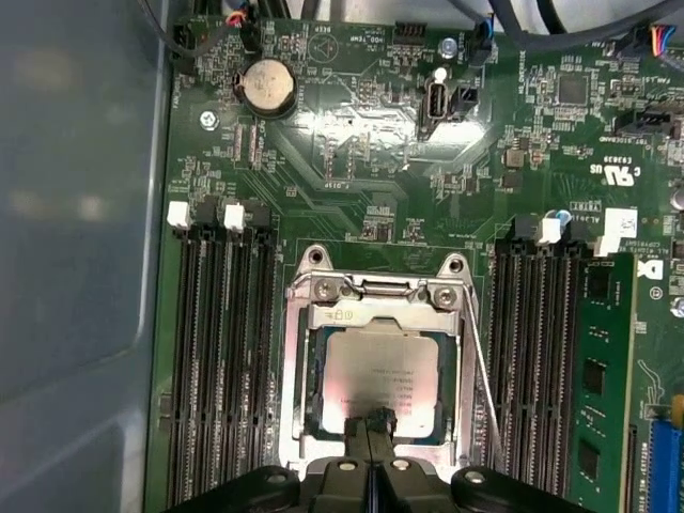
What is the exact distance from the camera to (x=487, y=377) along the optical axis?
0.168 m

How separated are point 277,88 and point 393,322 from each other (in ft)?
0.335

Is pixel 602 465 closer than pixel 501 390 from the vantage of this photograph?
Yes

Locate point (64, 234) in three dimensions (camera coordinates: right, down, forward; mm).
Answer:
(-76, -8, 116)

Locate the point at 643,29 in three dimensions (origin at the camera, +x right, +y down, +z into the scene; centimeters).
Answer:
(11.5, -8.9, 15.9)

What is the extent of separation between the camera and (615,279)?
0.479 feet

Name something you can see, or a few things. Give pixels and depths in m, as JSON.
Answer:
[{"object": "cpu", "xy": [378, 368], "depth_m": 0.162}]

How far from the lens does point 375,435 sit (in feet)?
0.449

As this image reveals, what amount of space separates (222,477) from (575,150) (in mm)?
194

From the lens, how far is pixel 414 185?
0.563 feet

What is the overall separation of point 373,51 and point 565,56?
0.079 m

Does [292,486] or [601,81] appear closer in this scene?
[292,486]

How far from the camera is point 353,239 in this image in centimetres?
17.1

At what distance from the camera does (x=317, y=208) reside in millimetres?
171

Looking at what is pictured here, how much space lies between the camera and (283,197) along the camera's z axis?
0.562 ft

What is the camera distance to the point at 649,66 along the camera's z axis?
0.564ft

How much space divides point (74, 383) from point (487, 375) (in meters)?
0.145

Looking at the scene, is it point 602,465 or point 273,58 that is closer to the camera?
point 602,465
